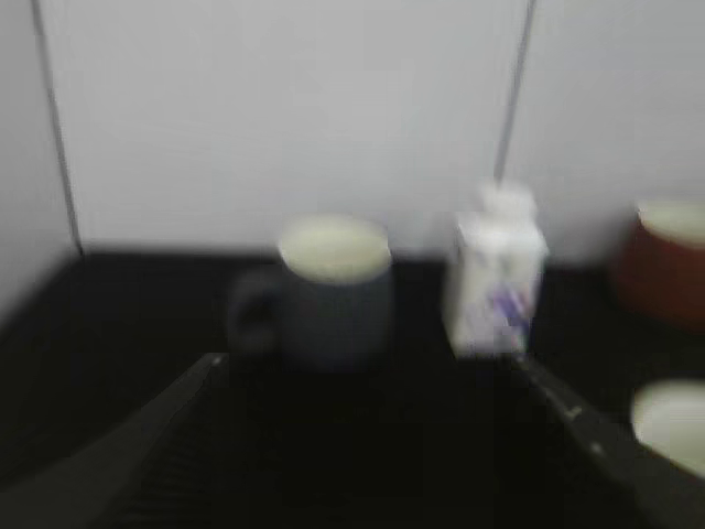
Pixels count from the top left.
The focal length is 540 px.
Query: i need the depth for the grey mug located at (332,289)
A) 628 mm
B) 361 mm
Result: B)
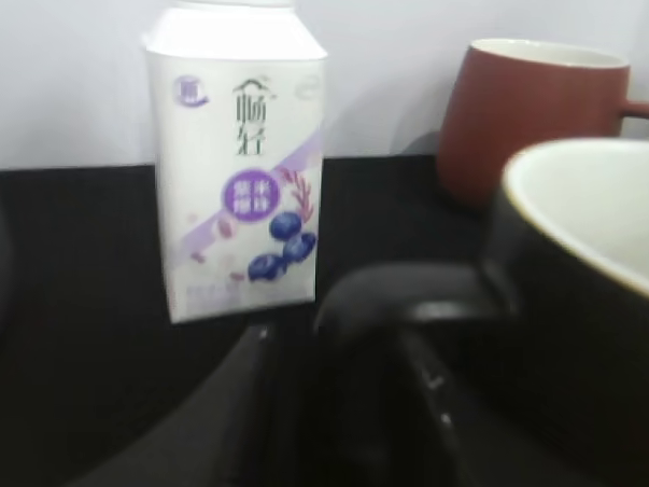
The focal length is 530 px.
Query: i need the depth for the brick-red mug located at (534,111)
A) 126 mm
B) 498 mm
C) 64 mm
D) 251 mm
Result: D)
